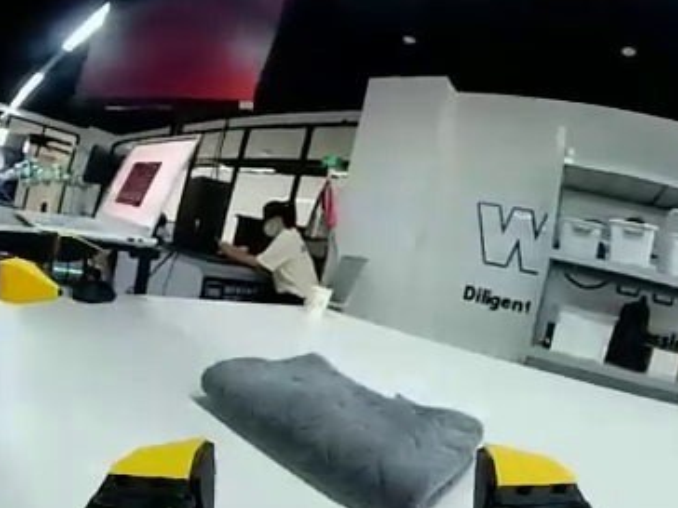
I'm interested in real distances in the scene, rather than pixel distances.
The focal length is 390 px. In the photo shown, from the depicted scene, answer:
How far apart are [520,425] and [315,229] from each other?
2.73 metres

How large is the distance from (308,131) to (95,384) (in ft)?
14.26

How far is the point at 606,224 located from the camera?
6.808 ft

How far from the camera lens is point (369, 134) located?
3.18 meters

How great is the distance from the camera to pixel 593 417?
58.6 centimetres

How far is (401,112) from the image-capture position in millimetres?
3069

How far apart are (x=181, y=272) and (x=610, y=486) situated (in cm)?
248.4

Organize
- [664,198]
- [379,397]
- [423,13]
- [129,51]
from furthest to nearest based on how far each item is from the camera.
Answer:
[423,13] > [664,198] > [129,51] > [379,397]

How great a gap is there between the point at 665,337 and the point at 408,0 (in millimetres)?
2895

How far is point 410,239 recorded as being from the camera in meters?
2.94

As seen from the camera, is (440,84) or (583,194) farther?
(440,84)

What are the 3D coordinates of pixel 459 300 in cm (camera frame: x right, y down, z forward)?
(89.7, 34.3, 283.6)

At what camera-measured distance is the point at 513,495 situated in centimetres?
6.9

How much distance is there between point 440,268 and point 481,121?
1.23 m

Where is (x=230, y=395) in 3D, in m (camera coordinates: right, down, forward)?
(-0.105, 0.137, 0.354)

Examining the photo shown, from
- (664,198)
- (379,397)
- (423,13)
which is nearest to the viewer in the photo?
(379,397)

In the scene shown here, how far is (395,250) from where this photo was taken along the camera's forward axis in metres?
2.98

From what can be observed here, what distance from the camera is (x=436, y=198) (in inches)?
116.31

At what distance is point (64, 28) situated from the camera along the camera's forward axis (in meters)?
2.93

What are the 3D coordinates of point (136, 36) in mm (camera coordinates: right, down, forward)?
(-514, -568, 805)

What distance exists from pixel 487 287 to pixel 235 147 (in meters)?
3.73

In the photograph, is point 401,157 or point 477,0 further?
point 401,157

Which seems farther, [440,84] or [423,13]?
[440,84]
